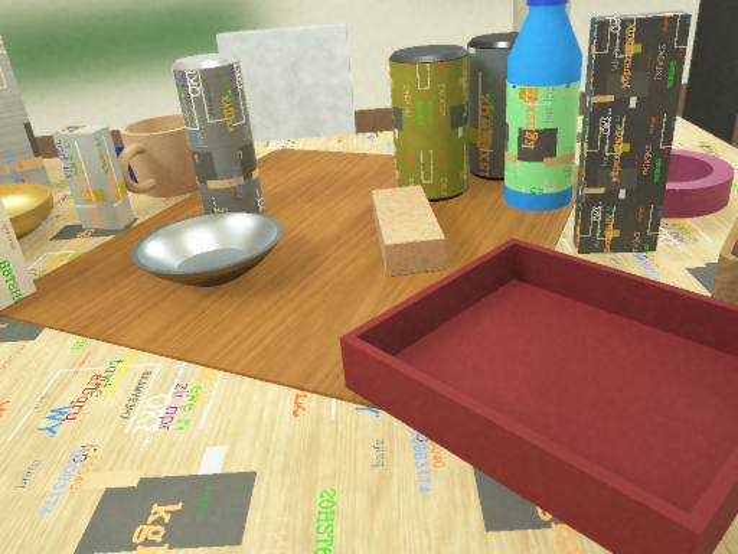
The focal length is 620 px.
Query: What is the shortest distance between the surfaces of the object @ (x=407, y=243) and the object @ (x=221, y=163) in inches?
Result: 4 in
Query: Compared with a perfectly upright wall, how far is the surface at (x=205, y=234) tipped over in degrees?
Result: 49°
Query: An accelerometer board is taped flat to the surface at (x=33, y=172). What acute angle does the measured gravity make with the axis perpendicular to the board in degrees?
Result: 90°
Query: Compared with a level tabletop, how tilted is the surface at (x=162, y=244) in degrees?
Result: 46°
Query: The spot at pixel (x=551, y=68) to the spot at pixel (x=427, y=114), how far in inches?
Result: 4 in
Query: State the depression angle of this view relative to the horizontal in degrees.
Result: 28°
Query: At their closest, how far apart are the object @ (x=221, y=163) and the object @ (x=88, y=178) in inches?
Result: 3 in
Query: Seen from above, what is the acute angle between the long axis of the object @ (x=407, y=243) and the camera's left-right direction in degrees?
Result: 85°
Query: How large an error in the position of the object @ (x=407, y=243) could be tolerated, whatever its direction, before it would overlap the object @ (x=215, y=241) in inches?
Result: 3 in
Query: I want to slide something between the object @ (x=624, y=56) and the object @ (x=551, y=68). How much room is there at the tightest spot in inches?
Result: 2 in
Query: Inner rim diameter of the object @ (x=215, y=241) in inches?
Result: 4 in
